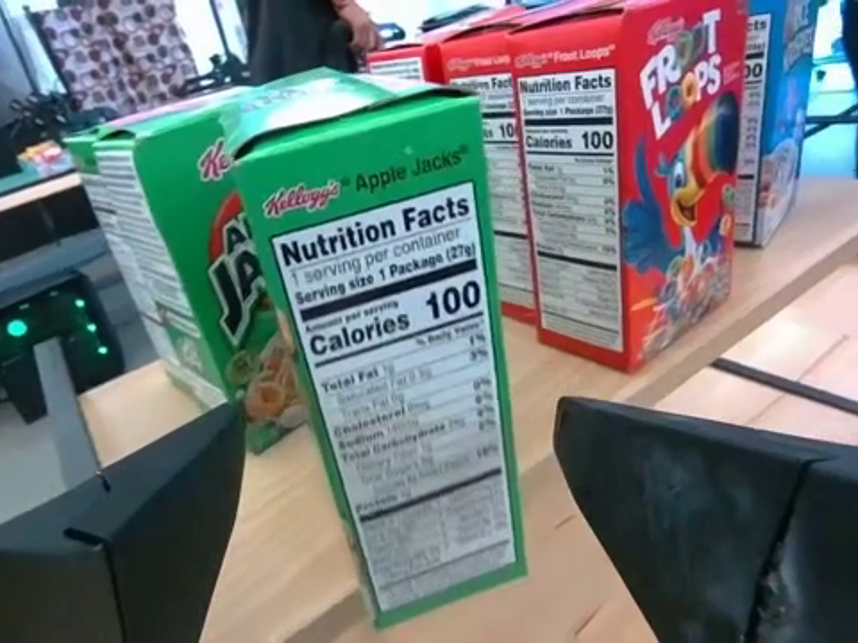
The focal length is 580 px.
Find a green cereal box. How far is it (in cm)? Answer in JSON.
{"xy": [353, 145], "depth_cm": 9.7}
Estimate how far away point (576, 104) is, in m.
0.19
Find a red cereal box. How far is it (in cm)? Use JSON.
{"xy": [472, 50], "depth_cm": 21.8}
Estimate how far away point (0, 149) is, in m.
2.28
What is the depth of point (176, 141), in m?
0.18
